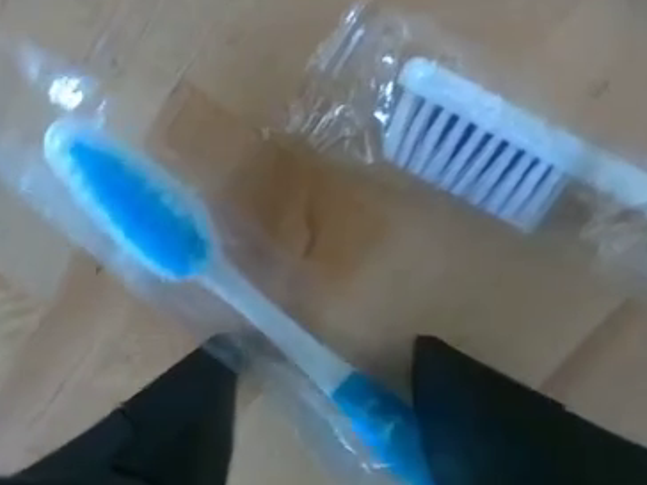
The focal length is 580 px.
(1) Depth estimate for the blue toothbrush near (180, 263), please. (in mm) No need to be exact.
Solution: 90 millimetres
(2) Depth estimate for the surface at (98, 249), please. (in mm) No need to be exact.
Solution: 93 millimetres
